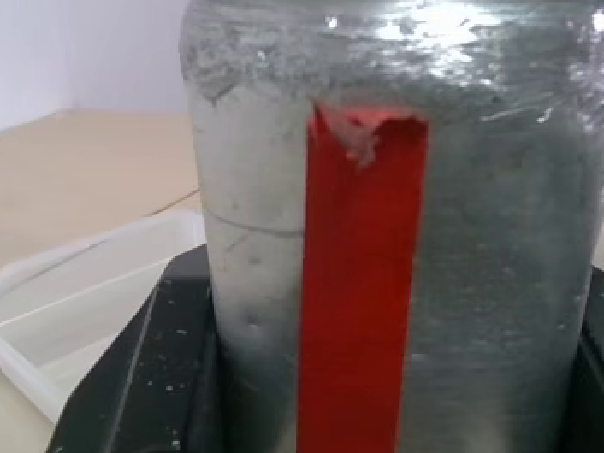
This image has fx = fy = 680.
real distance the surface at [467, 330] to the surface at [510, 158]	0.016 m.
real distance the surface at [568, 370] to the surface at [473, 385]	0.012 m.
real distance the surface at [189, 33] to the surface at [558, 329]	0.046 m.
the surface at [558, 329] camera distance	0.064 m.
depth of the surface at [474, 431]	0.065 m.
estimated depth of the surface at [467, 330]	0.061 m.
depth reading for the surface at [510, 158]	0.057 m.
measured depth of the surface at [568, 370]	0.069 m.
